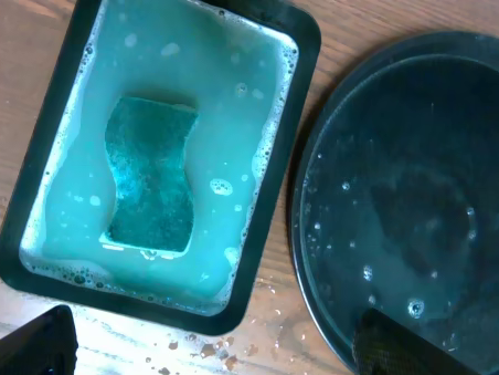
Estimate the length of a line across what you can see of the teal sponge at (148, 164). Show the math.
True span ~ 12.1 cm
Edge pixels: (146, 247), (151, 101)
Span in the image = sqrt((151 - 146)**2 + (247 - 101)**2) = 146 px
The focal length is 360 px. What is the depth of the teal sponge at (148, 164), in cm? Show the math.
Distance from the camera = focal length * true span / span in the image = 360 * 12.1 / 146 = 29.8 cm
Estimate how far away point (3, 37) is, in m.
0.286
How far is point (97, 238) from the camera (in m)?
0.292
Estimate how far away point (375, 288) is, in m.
0.343
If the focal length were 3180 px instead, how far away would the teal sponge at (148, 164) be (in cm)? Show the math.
Distance from the camera = focal length * true span / span in the image = 3180 * 12.1 / 146 = 263.5 cm
